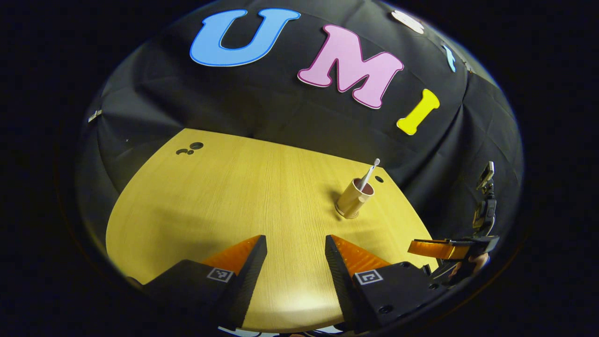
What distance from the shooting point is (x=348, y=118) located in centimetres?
51.5

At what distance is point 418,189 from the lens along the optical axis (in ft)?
2.555

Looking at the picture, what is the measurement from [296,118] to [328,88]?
16.8 cm

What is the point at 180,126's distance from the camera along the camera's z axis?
444 mm

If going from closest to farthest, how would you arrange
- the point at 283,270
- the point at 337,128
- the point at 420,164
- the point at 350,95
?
the point at 283,270
the point at 350,95
the point at 337,128
the point at 420,164

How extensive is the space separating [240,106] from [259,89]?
0.314 feet

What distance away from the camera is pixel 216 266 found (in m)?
0.077

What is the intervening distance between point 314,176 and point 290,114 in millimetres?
266

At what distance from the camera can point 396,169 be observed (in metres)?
0.766

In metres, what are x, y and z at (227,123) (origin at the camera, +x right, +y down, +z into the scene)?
(-0.274, -0.209, 0.495)

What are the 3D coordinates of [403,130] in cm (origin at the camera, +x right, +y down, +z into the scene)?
(48.8, -22.5, 55.8)

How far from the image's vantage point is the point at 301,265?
25.9 centimetres

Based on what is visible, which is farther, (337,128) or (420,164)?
(420,164)

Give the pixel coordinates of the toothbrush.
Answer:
(369, 172)

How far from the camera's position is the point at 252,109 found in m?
0.460

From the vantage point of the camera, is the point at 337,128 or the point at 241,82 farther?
the point at 337,128

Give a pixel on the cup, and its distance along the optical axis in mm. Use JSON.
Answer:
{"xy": [354, 200], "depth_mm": 389}

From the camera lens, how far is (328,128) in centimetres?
54.9

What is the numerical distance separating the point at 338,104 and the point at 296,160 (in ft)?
0.935
